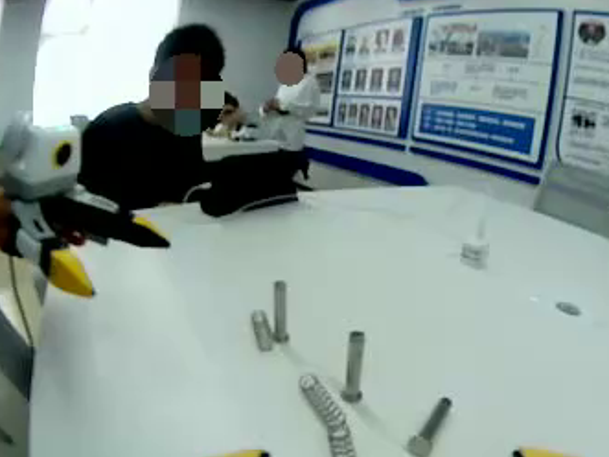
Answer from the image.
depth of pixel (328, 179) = 4.219 metres
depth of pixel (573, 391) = 0.261 metres
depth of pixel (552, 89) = 1.872 metres
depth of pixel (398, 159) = 3.207 metres
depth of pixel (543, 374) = 0.290 metres
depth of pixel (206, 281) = 0.471 metres
